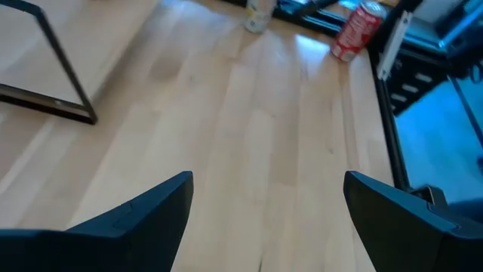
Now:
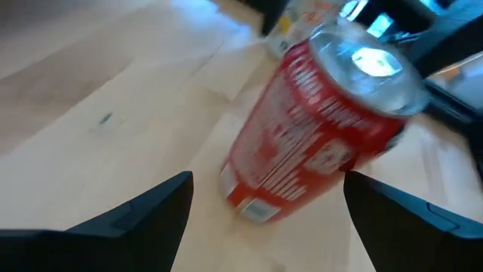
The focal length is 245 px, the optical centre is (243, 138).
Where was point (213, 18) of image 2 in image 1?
[210, 16]
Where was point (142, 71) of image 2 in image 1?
[192, 54]
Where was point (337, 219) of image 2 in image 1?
[291, 97]
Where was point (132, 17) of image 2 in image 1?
[174, 28]
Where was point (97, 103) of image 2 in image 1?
[183, 72]
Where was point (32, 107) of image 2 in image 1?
[164, 78]
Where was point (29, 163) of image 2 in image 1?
[175, 96]
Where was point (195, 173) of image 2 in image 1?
[230, 90]
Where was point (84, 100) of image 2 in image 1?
[178, 72]
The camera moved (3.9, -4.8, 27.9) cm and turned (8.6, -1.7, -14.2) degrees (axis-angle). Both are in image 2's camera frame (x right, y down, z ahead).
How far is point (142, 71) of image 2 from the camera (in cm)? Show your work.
In image 1: (192, 54)
Lens distortion: small
Without the rotation = (192, 54) rotated by (-8.6, 1.7, 14.2) degrees = (218, 85)
Shift in x = 218 − 142 = 76 px
Pixels from centre = 218 − 243 = -25 px
Depth = (focal length × move right − pixels from centre × move ahead) / shift = (245 × 3.9 − (-25) × 27.9) / 76 = (955.5 − (-697.5)) / 76 = 1653 / 76 = 21.8 cm
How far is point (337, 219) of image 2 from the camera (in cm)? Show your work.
In image 1: (291, 97)
Lens distortion: small
Without the rotation = (291, 97) rotated by (-8.6, 1.7, 14.2) degrees = (302, 147)
Shift in y = 147 − 219 = -72 px
Pixels from centre = 147 − 138 = 9 px
Depth = (focal length × move down − pixels from centre × move ahead) / shift = (245 × (-4.8) − 9 × 27.9) / (-72) = (-1176 − 251.1) / (-72) = -1427.1 / (-72) = 19.8 cm
